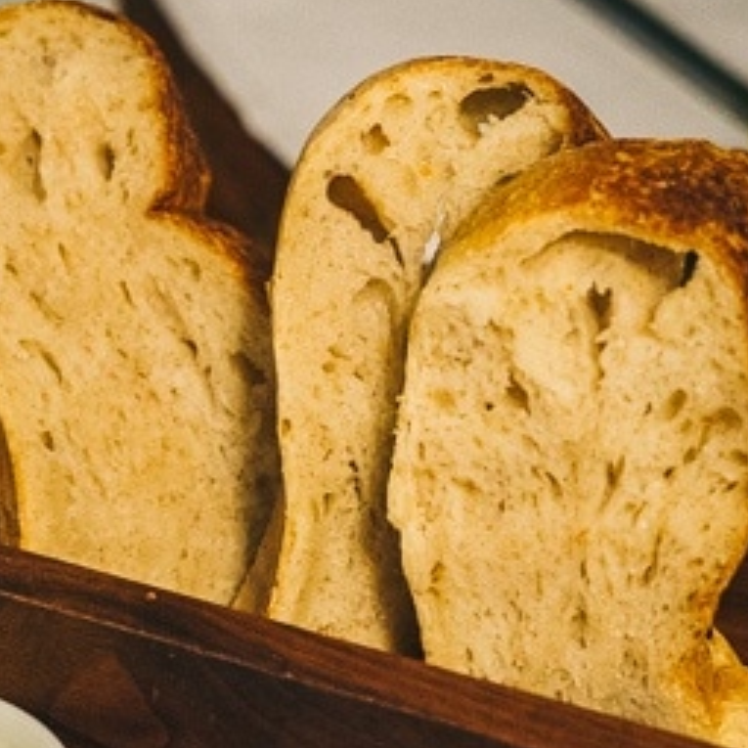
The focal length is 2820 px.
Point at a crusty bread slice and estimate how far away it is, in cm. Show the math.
Pixel: (602, 435)
Edges: (602, 705), (608, 142)
Apparent size = √((608 − 602)² + (705 − 142)²) = 563 px
True size ≈ 11.8 cm
Distance = focal length × true size / apparent size = 2820 × 11.8 / 563 = 59.1 cm
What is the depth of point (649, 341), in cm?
58.6
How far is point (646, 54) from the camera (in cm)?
92.6
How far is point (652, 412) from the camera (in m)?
0.59
